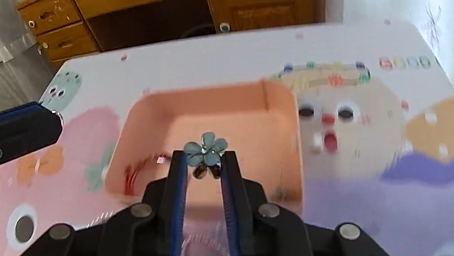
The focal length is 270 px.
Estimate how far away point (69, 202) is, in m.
0.272
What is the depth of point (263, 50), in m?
0.364
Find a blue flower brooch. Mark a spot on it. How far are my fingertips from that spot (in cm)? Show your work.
Where the fingertips would meet: pixel (205, 162), depth ≈ 12.9 cm
Blue flower brooch: pixel (205, 149), depth ≈ 13.2 cm
Ahead = object depth − fingertip depth = 13.2 − 12.9 = 0.3 cm
Right of the fingertips ≈ 0.0 cm
Down from the fingertips ≈ -0.6 cm
Distance = √(ahead² + right² + down²) = √(0.3² + 0.0² + (-0.6)²) = 0.7 cm
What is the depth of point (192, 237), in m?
0.213
